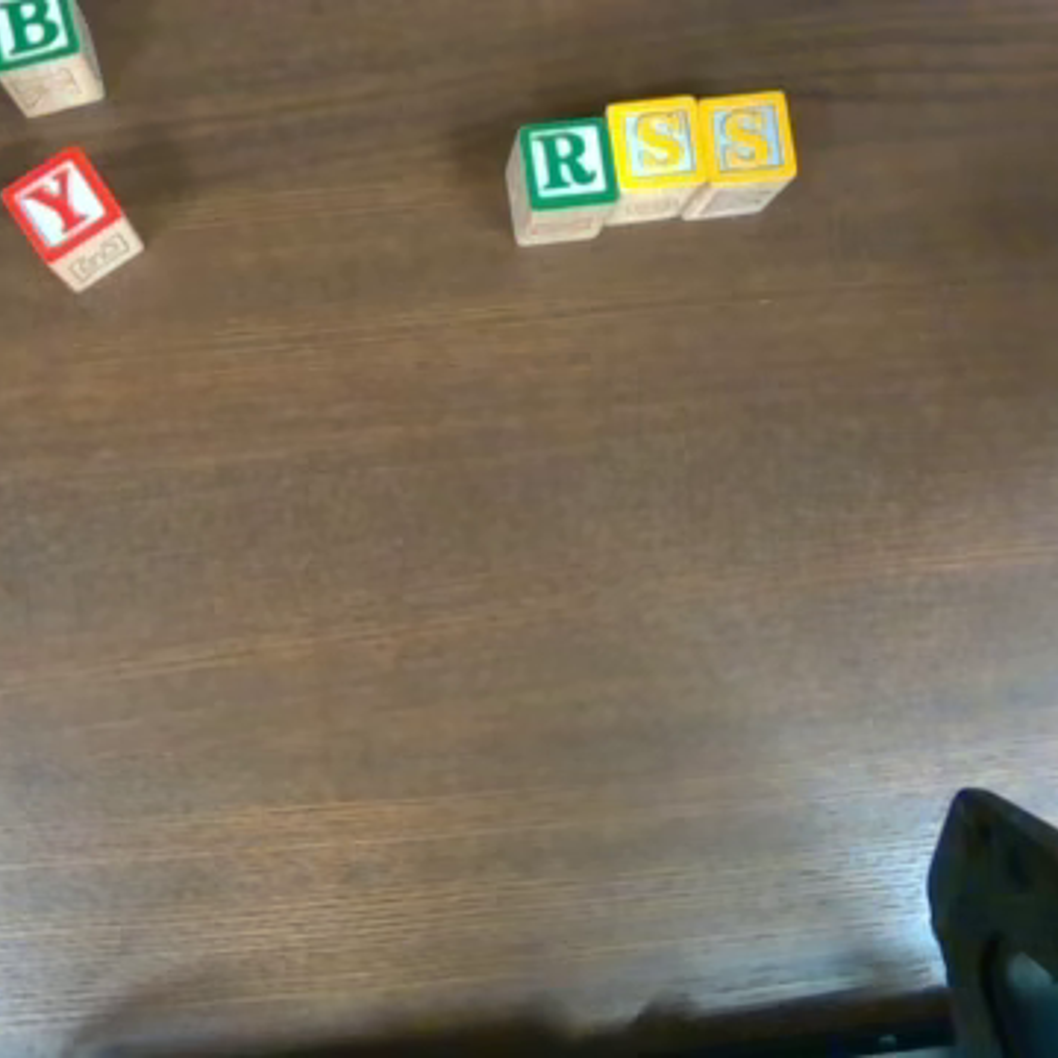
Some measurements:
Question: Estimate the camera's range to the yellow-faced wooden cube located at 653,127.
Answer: 12.4 in

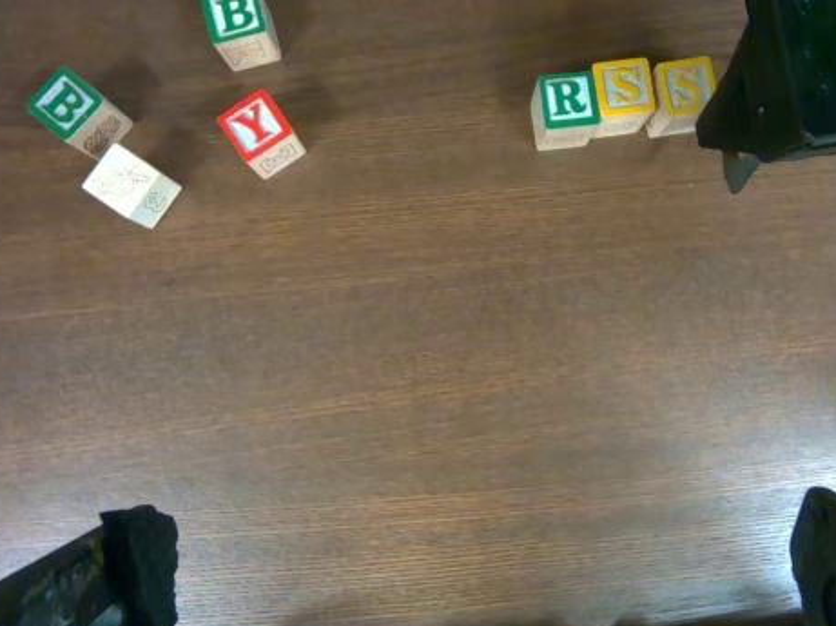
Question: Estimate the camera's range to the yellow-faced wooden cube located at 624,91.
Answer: 12.3 in

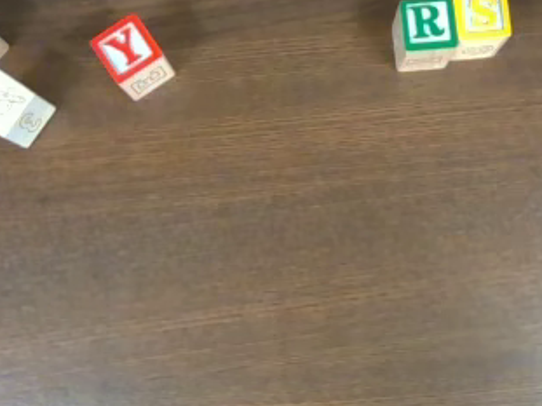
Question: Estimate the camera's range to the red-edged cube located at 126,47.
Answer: 12.1 in

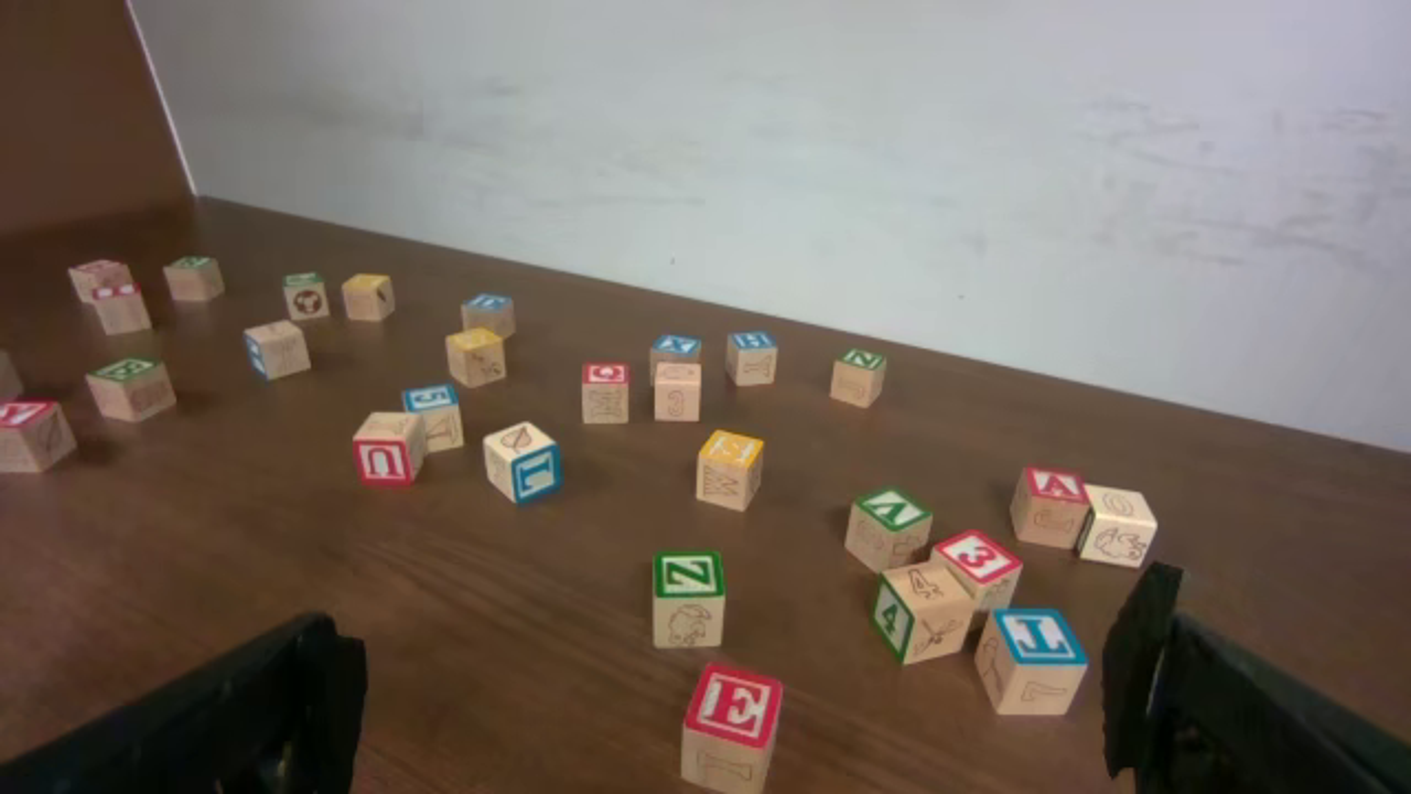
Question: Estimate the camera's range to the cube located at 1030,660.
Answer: 11.1 in

